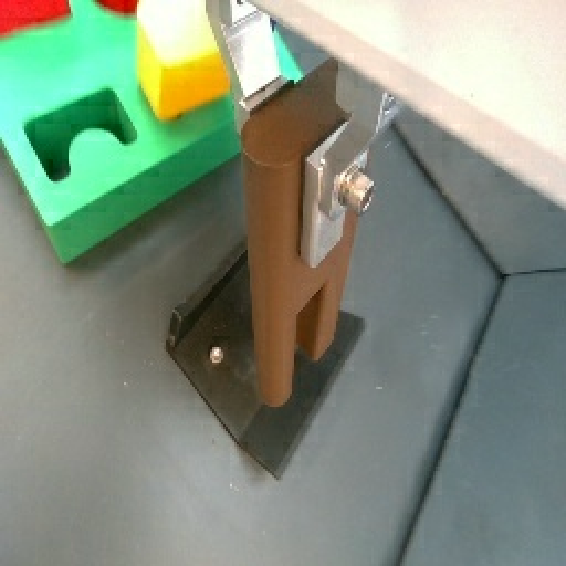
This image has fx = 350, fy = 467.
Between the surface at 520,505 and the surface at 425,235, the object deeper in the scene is the surface at 425,235.
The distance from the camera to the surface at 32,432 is 22 cm.
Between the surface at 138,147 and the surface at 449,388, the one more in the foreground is the surface at 138,147.
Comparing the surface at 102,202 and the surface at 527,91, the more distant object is the surface at 102,202.
